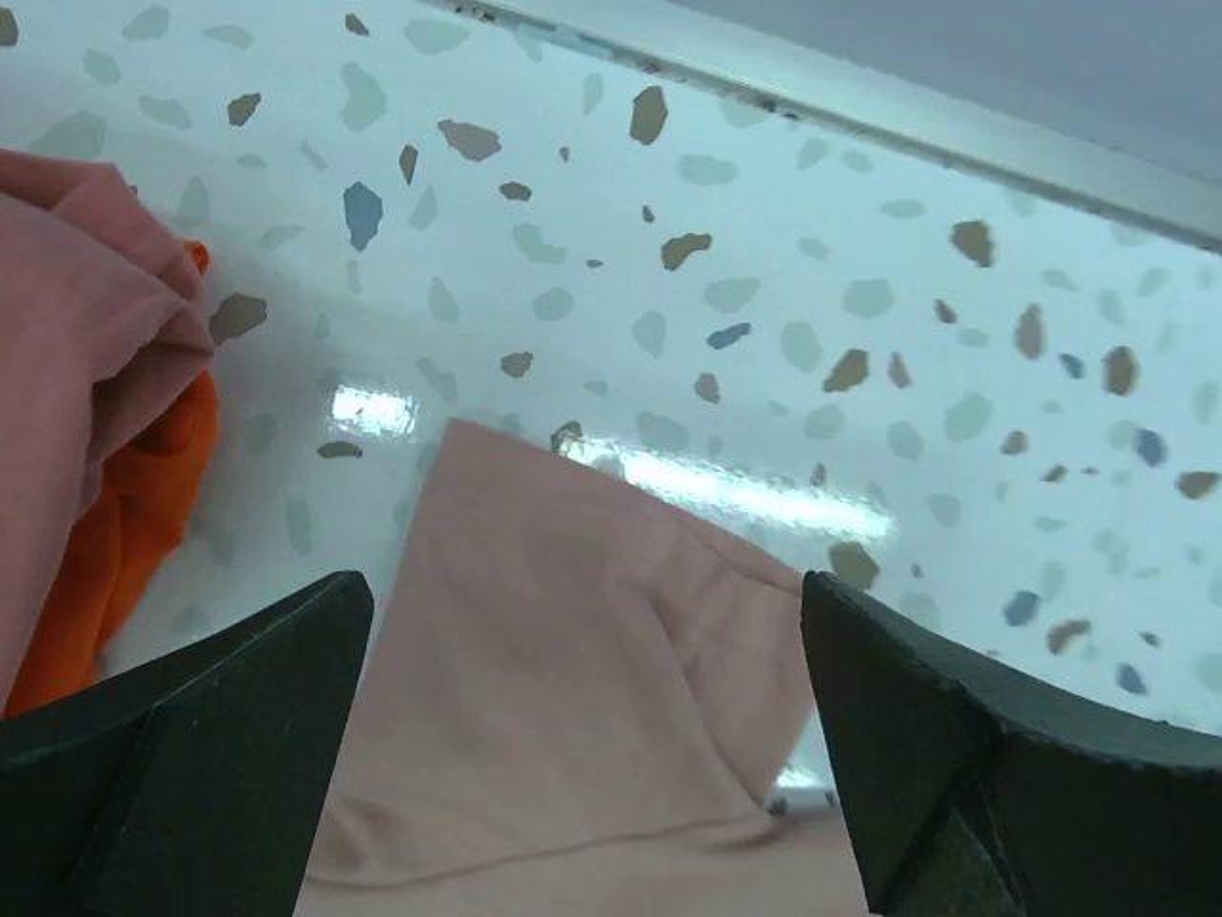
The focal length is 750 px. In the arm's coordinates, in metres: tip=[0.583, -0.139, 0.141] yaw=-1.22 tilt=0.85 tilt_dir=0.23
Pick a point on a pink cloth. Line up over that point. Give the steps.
Pink cloth: at (104, 335)
Spot straight below the gripper: (551, 536)
Offset right in the image ≈ -0.098 m
Offset up in the image ≈ 0.051 m
Image right, in the arm's axes = (cos(yaw), sin(yaw)) = (cos(-1.22), sin(-1.22)) = (0.344, -0.939)
Image up, in the arm's axes = (-sin(yaw), cos(yaw)) = (0.939, 0.344)
Move = offset right × image right + offset up × image up = -0.098 × (0.344, -0.939) + 0.051 × (0.939, 0.344) = (0.014, 0.110) m
Goal = tip + move = (0.583, -0.139) + (0.014, 0.110) = (0.597, -0.029) m
Distance to move = √(0.014² + 0.110²) = 0.111 m
Lined up before moving (within 0.02 m)? 0.111 ≥ 0.02, so no
